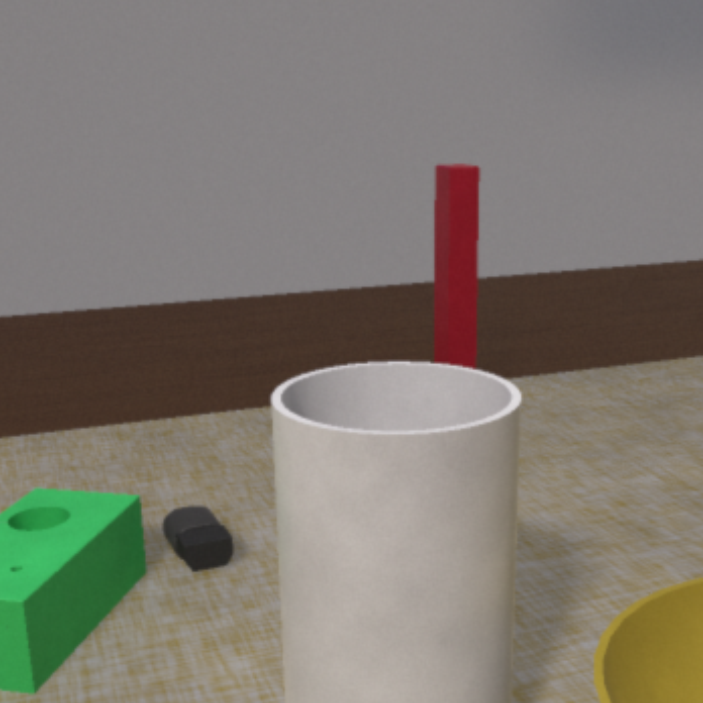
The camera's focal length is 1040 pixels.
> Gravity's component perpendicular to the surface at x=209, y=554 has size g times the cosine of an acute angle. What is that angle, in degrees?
90
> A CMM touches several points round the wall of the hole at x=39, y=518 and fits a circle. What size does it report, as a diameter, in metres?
0.026
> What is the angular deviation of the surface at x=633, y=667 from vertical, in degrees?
31
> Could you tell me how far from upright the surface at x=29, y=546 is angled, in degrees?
90
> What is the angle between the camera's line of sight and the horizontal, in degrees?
14
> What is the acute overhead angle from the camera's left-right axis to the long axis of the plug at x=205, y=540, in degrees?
68
